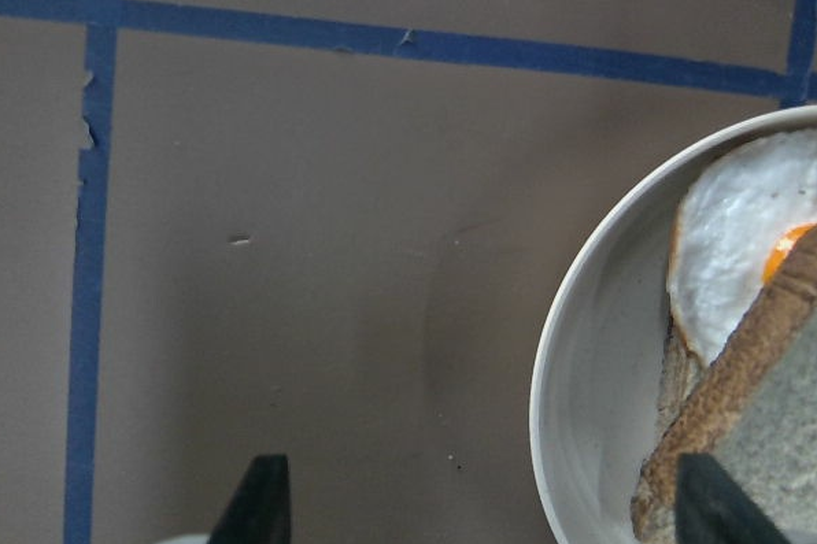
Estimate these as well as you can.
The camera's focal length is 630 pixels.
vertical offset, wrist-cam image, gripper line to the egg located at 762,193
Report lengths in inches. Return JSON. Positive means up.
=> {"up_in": 2.7}
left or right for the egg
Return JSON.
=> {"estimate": "right"}
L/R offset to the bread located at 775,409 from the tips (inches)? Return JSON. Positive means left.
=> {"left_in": -3.5}
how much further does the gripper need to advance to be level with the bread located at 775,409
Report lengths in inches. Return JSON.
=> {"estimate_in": 1.0}
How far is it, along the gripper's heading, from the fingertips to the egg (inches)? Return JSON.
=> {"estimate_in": 1.7}
